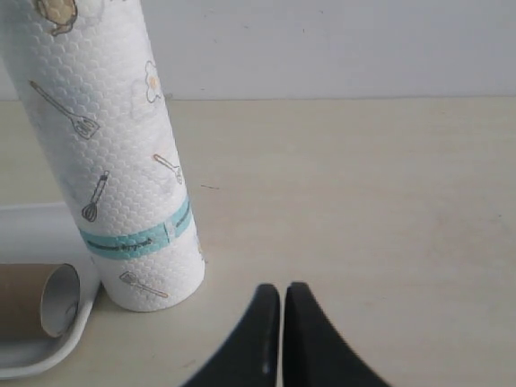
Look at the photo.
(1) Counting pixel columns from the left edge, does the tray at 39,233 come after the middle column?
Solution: no
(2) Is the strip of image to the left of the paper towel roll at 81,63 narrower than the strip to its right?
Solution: yes
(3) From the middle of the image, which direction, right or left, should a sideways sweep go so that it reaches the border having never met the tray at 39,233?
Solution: right
